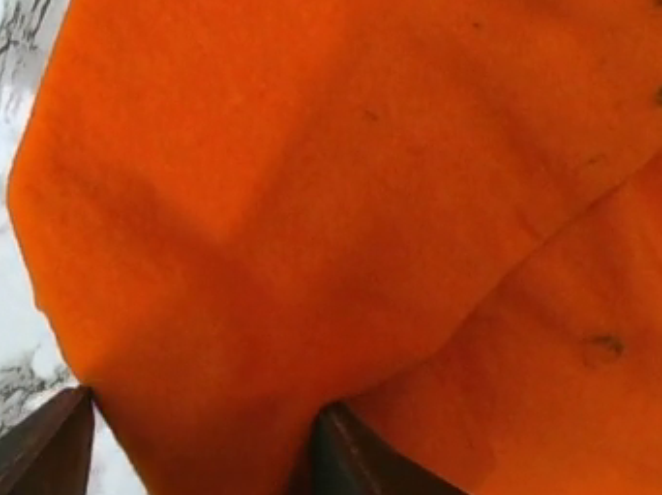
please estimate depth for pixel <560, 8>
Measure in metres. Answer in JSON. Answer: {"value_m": 0.138}
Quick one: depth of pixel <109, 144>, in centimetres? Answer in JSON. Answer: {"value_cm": 15.3}
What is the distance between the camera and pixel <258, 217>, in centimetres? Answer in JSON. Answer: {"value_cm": 14.9}
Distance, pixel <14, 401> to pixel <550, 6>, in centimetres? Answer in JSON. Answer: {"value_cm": 16.6}
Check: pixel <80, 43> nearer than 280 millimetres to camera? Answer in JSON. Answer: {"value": true}
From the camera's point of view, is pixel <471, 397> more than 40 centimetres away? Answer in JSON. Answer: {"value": false}
